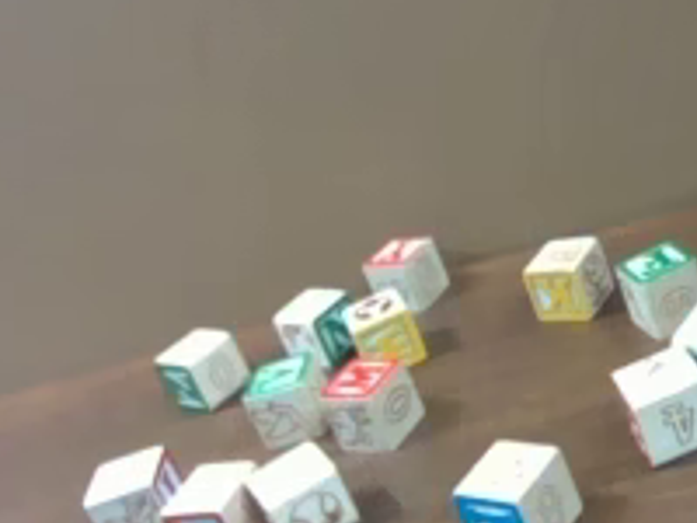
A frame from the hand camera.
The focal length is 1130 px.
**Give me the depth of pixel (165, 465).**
approximately 524mm

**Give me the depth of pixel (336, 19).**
approximately 603mm

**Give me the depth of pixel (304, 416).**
approximately 537mm

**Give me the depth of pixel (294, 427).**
approximately 539mm

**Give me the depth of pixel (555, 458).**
approximately 397mm

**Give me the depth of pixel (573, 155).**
approximately 610mm

